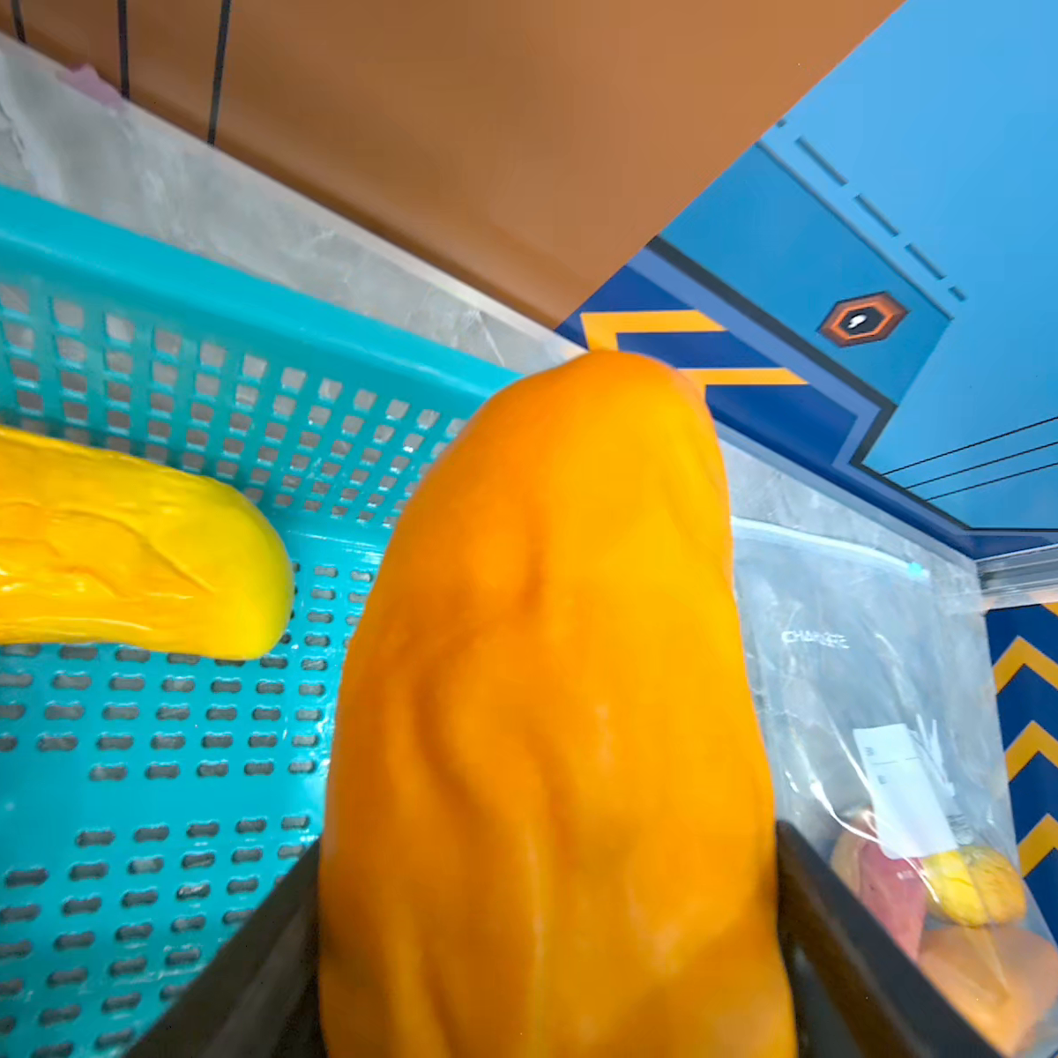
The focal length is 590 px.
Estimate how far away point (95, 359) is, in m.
0.16
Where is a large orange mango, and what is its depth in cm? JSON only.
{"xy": [548, 835], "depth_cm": 6.9}
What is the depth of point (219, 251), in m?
0.26
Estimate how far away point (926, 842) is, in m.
0.37
